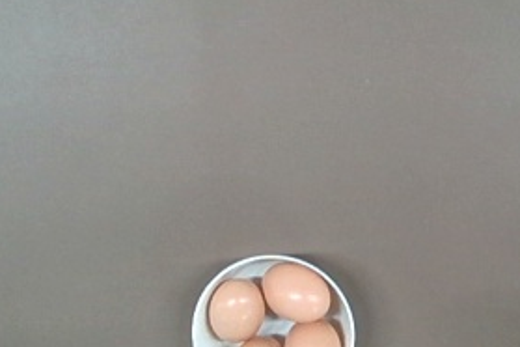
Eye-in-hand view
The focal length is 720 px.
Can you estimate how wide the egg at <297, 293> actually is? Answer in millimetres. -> 48 mm
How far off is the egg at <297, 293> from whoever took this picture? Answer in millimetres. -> 522 mm
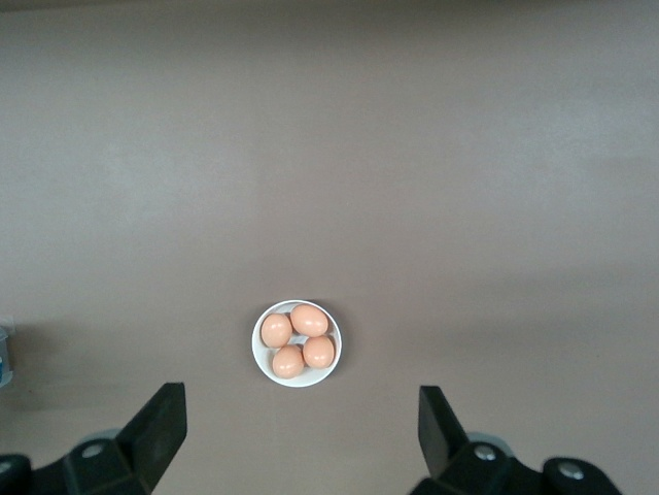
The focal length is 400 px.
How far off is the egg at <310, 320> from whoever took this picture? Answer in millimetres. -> 525 mm
